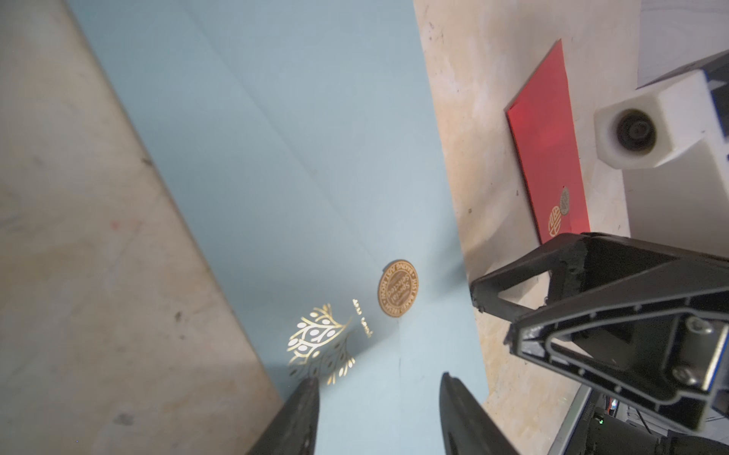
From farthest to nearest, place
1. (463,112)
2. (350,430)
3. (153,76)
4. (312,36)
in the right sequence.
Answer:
(463,112)
(350,430)
(312,36)
(153,76)

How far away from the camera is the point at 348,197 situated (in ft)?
0.312

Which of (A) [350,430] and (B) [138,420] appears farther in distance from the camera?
(A) [350,430]

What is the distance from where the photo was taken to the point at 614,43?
0.296 metres

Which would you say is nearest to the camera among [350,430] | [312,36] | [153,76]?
[153,76]

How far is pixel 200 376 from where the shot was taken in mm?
72

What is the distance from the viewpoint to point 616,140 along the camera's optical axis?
0.388 ft

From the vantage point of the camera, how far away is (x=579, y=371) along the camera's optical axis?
105 mm

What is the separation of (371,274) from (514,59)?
0.160 m

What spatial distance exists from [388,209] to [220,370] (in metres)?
0.078

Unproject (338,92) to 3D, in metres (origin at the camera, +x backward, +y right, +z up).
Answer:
(-0.089, -0.012, 0.049)

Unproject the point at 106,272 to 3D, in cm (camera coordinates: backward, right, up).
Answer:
(-5.9, -6.2, -0.7)

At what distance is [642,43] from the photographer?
38.6cm

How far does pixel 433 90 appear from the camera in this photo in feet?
0.387

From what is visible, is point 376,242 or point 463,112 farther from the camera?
point 463,112

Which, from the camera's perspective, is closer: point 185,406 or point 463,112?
point 185,406

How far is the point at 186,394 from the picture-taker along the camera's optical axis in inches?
2.76

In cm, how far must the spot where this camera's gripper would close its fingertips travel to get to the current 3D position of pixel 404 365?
3.0

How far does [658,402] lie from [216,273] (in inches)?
6.54

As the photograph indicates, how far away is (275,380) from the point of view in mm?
85

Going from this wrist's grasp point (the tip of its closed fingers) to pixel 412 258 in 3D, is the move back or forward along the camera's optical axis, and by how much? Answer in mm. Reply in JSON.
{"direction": "forward", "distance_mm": 24}

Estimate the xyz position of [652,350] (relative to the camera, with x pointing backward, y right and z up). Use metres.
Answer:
(-0.103, 0.114, -0.041)

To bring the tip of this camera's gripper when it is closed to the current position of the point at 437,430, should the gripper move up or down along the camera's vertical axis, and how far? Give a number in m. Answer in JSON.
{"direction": "down", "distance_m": 0.049}

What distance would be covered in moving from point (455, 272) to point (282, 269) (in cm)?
9.6

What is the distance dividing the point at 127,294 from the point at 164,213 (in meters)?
0.020

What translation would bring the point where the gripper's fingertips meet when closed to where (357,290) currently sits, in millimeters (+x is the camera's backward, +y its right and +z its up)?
(-7, -6, 32)
